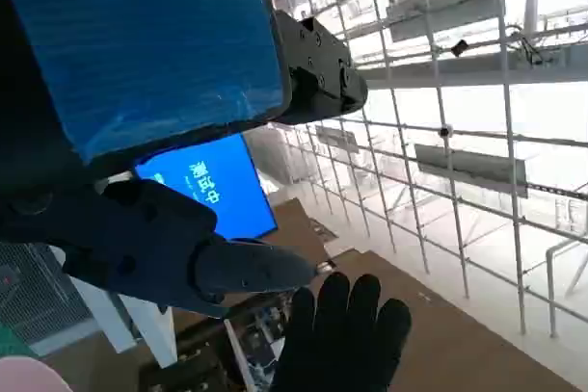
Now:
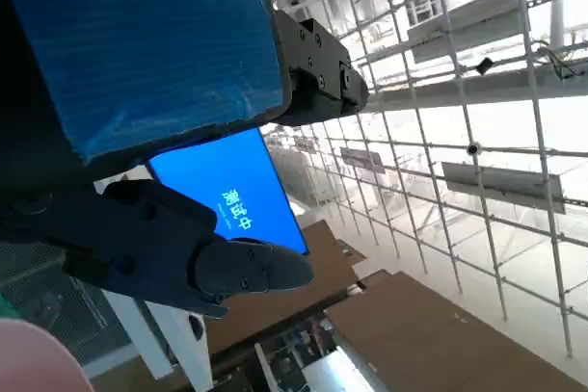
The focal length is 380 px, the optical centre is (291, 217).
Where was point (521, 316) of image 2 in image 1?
[481, 295]
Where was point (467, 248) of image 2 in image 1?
[434, 229]
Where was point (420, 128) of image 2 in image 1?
[395, 109]
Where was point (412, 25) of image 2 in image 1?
[391, 3]
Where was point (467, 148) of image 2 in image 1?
[439, 131]
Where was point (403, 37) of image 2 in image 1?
[382, 14]
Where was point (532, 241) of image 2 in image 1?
[496, 223]
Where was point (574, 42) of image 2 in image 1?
[547, 29]
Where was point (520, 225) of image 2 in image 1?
[485, 208]
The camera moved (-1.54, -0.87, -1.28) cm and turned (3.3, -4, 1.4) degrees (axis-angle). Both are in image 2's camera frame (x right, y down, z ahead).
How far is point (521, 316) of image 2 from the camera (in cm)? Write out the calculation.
Same point in image 1: (481, 295)
Lens distortion: small
With the camera's turn undone = (481, 295) rotated by (-3.3, 4, -1.4) degrees = (521, 316)
Parallax in x = 521 - 521 = 0 px, too small to triangulate
Depth by eye ≈ 329.1 cm
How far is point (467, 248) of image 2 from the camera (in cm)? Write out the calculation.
Same point in image 1: (434, 229)
Lens distortion: small
With the camera's turn undone = (434, 229) rotated by (-3.3, 4, -1.4) degrees = (466, 248)
Parallax in x = 466 - 467 = -1 px, too small to triangulate
Depth by eye ≈ 395.7 cm
